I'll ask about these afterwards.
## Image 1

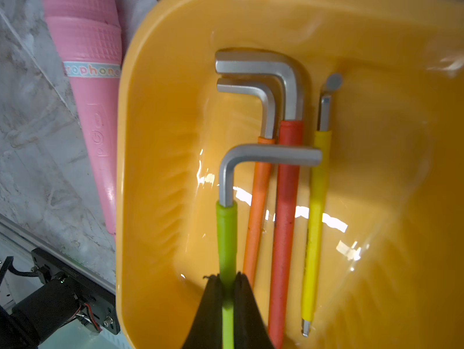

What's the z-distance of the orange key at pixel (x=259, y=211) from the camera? 13.9 cm.
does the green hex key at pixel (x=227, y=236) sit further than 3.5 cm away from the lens Yes.
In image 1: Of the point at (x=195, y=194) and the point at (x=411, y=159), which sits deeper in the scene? The point at (x=195, y=194) lies farther out.
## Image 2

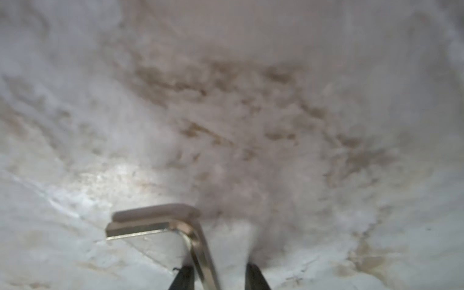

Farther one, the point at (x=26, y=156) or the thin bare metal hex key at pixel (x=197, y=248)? The thin bare metal hex key at pixel (x=197, y=248), by depth.
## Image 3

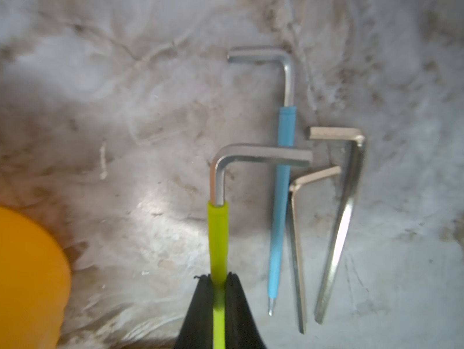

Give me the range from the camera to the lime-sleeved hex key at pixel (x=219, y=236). It's 7.6 cm away.
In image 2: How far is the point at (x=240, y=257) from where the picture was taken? Somewhere near 8.9 cm.
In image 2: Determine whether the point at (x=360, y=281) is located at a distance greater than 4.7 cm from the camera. Yes.
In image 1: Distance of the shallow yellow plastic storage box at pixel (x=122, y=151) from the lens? I'd say 9.9 cm.
